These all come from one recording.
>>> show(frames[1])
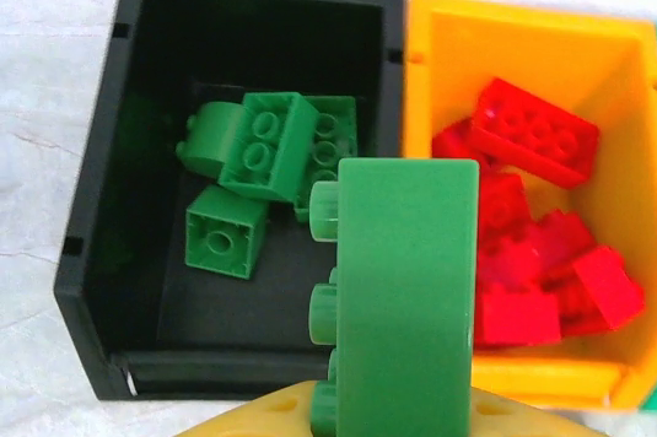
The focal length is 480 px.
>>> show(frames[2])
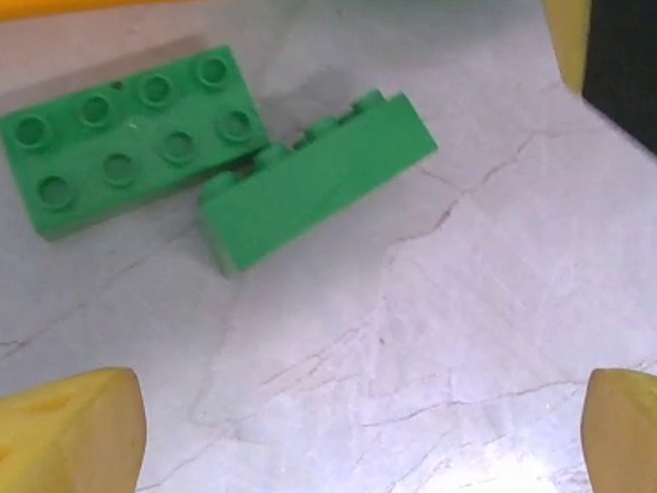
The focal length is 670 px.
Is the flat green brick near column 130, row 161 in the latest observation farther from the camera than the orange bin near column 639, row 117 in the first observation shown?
no
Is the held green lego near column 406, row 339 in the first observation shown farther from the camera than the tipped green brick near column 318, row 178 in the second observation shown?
no
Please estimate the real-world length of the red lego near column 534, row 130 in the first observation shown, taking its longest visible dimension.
roughly 6.8cm
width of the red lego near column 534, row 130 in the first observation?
roughly 3.6cm
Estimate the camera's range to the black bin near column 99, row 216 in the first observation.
roughly 17.5cm
